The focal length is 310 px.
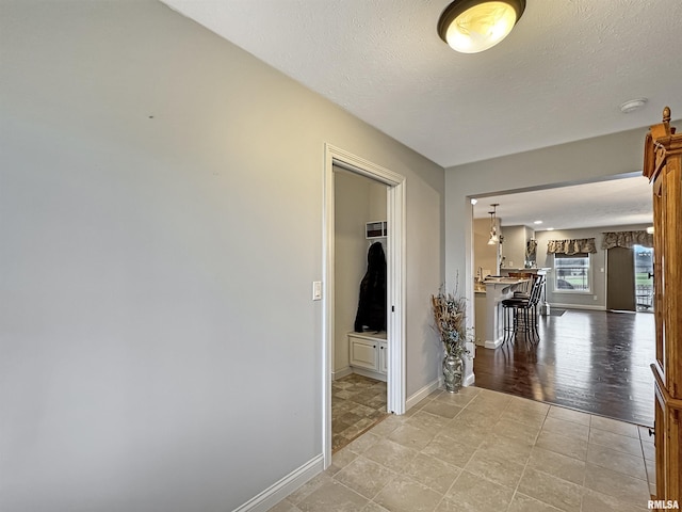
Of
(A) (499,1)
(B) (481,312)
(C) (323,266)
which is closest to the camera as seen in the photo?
(A) (499,1)

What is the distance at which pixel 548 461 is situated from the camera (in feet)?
6.95

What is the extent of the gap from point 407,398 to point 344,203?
217cm

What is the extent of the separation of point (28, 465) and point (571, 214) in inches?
343

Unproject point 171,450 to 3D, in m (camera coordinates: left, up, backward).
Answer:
(0.73, -0.83, -1.34)

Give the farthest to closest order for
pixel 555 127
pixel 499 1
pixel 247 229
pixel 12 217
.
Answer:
pixel 555 127 > pixel 247 229 > pixel 499 1 > pixel 12 217

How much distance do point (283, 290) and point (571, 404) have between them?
2.99m

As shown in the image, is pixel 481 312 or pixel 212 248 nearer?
pixel 212 248

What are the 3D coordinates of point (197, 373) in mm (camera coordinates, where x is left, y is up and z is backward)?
(651, -535, -1429)

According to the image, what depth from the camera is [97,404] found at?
115cm

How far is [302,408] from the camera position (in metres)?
1.91

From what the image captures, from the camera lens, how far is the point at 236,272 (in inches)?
62.4

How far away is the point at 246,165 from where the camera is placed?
1638 millimetres

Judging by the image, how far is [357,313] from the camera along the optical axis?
382 centimetres

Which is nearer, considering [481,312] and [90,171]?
[90,171]

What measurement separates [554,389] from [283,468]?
299cm

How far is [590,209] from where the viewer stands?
20.9 feet

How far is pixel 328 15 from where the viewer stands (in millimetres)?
1394

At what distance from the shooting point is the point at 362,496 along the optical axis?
70.6 inches

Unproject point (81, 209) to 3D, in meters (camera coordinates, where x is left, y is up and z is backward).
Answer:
(0.92, 0.16, -1.12)

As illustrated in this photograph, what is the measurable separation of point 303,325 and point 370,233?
7.05 feet

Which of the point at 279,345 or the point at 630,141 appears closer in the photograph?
the point at 279,345

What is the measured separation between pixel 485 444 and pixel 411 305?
118 centimetres
